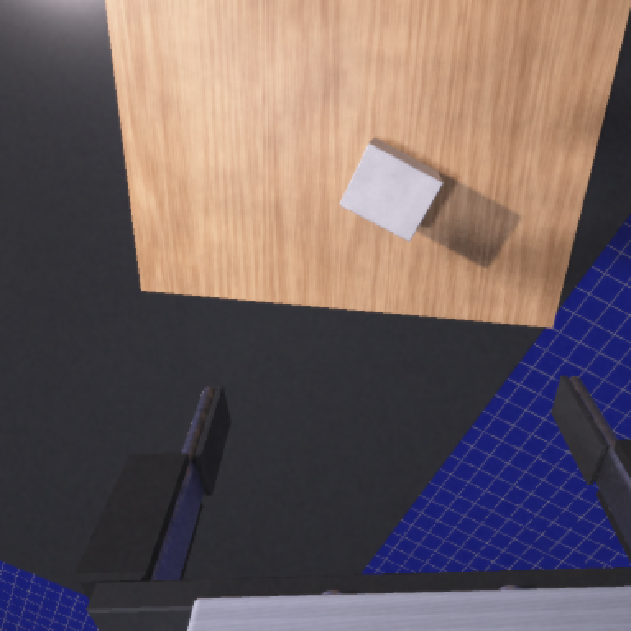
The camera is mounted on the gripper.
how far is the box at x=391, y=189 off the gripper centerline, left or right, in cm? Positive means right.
+2.3
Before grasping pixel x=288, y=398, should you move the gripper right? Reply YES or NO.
NO.
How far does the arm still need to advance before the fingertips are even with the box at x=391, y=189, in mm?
267
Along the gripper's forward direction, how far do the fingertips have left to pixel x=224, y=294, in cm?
33.6
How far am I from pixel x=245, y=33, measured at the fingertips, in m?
0.391
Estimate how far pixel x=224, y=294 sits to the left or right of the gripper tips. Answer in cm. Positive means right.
-14.2
